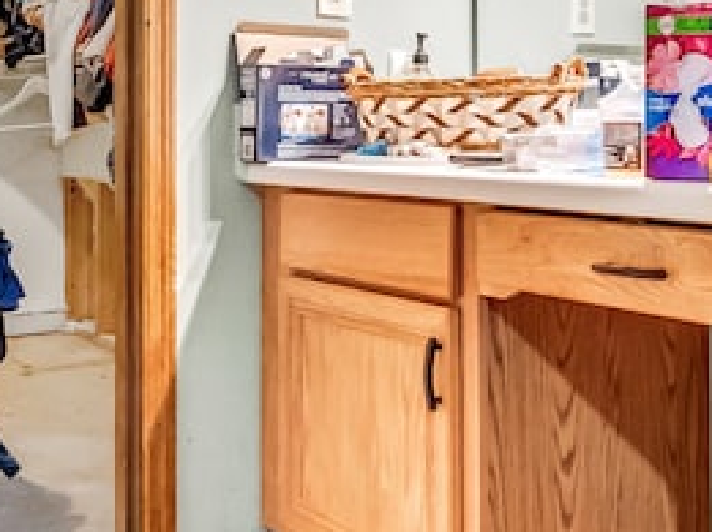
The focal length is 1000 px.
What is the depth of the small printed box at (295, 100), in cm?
177.1
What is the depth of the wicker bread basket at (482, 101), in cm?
165.1
